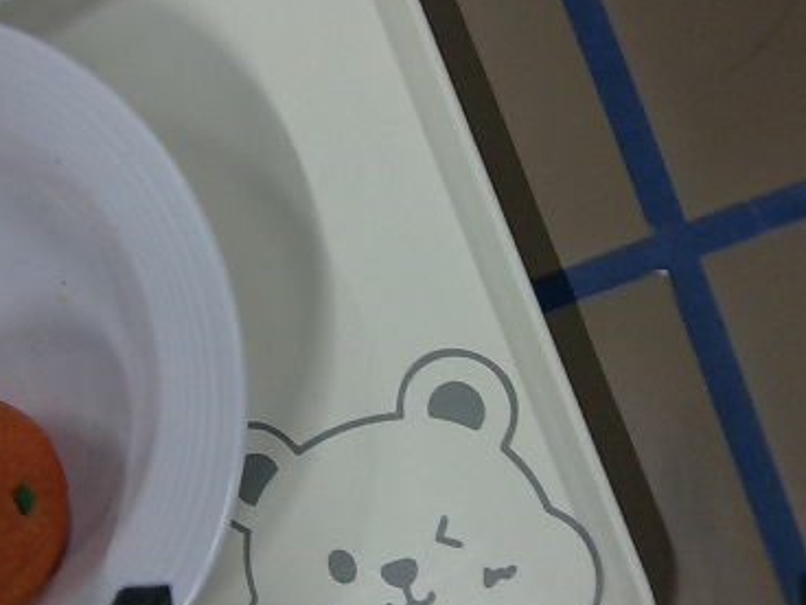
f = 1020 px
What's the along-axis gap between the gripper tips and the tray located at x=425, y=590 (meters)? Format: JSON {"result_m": 0.135}
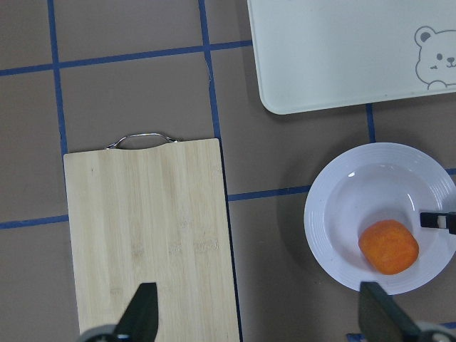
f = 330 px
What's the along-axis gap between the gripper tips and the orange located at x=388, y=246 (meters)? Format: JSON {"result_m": 0.286}
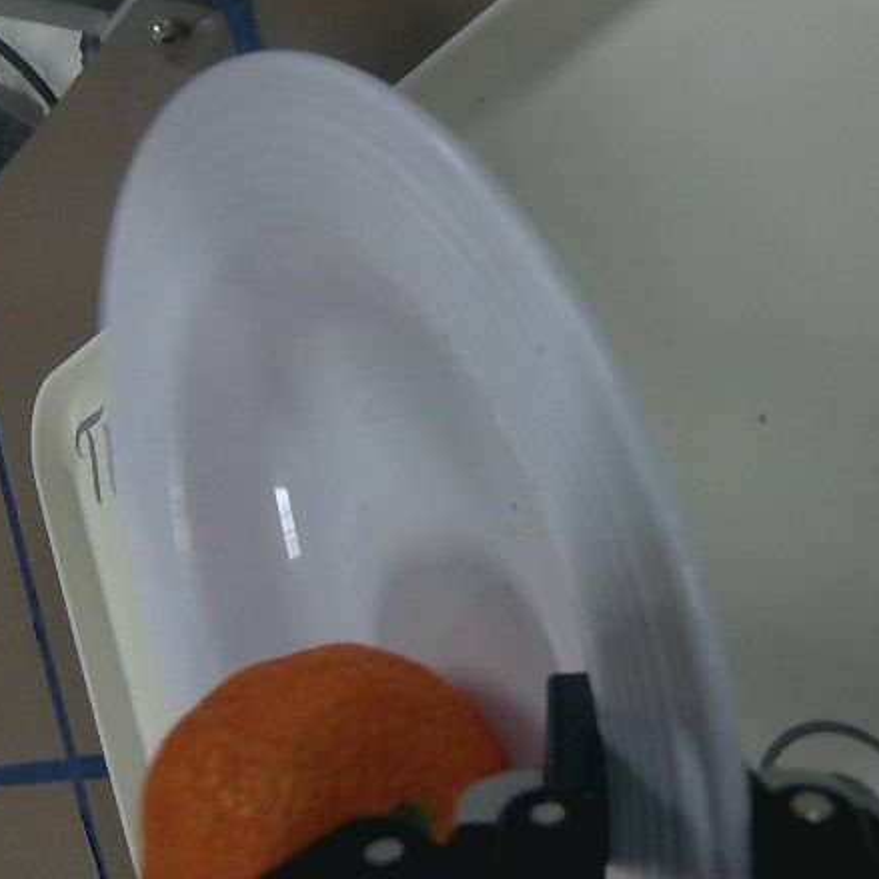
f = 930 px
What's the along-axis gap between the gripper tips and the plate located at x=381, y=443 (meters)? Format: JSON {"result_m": 0.050}
